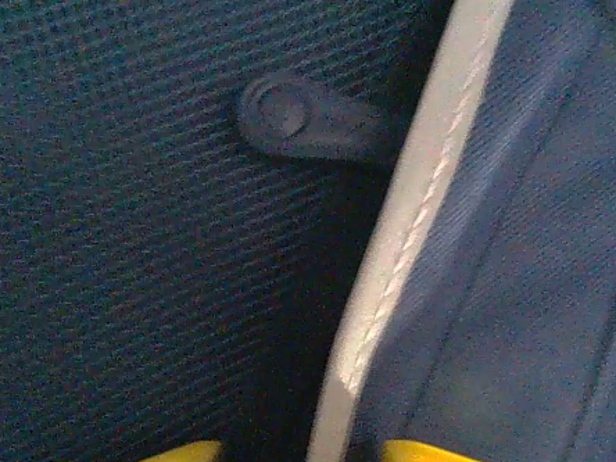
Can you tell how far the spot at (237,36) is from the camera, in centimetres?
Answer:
9.0 centimetres
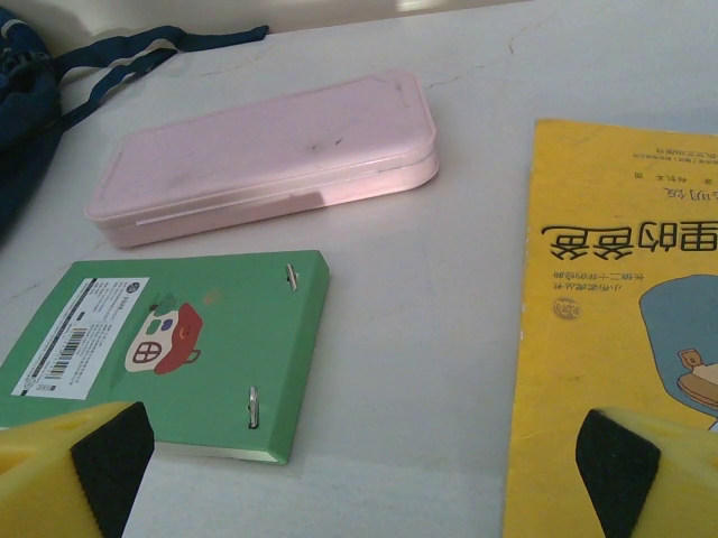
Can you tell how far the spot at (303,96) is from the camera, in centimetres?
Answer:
27.6 centimetres
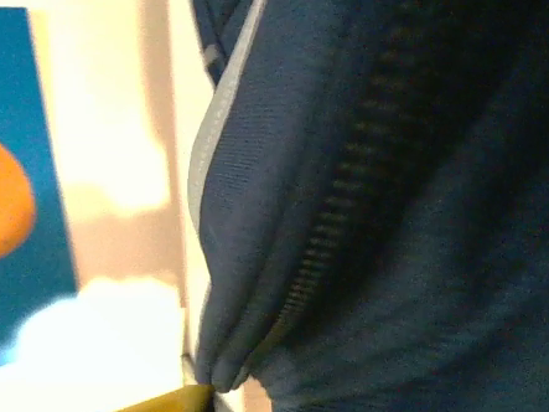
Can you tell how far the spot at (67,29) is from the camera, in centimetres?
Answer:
53.0 centimetres
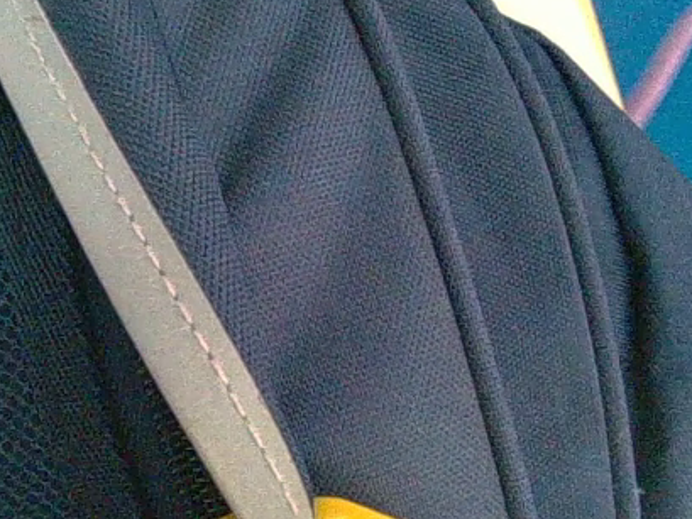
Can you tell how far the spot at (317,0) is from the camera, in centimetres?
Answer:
11.2 centimetres
